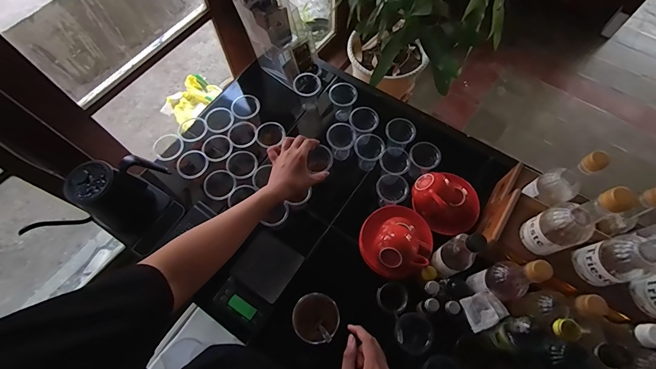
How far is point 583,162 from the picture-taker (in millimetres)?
555

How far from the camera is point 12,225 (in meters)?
1.726

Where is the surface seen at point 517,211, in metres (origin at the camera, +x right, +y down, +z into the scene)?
(0.351, 0.050, 0.615)

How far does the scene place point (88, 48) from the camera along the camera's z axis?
6.644 ft

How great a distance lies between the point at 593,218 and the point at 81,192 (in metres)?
0.895

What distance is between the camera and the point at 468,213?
2.564 feet

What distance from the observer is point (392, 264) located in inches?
27.08

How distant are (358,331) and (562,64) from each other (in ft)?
7.383

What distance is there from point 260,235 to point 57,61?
80.78 inches

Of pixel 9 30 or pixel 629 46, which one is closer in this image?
pixel 9 30

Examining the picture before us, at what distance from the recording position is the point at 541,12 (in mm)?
2071

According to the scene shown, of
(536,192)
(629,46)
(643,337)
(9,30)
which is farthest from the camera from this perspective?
(629,46)

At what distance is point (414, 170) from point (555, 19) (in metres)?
1.963

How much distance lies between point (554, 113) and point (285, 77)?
1.610 metres

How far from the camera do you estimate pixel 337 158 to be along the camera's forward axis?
90.0 centimetres

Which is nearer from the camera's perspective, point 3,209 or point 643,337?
point 643,337

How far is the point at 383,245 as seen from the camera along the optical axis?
705 mm

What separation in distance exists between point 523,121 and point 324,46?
3.814 feet

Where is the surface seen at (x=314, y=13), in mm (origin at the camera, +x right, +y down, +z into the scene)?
(-96, -1201, 2334)

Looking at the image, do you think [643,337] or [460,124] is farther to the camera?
[460,124]

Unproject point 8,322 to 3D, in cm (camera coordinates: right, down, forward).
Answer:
(-27.6, 11.9, 28.7)

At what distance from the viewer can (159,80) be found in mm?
2111

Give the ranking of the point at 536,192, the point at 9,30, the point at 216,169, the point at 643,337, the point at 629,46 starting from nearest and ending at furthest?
the point at 643,337, the point at 536,192, the point at 216,169, the point at 9,30, the point at 629,46
